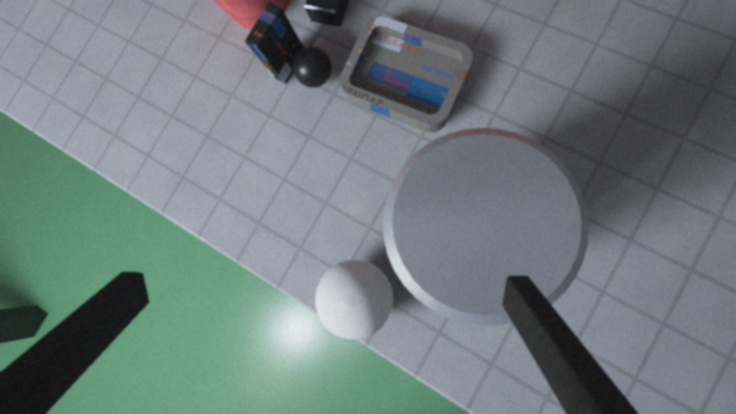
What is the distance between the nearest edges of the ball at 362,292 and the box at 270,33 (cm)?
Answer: 14
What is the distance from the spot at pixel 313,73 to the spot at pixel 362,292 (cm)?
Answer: 15
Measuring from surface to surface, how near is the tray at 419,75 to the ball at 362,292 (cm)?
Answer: 10
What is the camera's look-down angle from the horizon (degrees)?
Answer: 78
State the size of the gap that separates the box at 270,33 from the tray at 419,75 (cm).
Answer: 4
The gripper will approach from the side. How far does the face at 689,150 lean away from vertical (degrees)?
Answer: 90
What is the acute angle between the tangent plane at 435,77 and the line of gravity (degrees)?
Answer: 90
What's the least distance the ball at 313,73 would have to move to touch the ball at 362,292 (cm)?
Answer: 12
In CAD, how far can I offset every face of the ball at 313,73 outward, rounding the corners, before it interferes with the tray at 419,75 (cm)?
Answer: 1
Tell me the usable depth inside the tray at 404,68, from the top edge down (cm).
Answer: 1
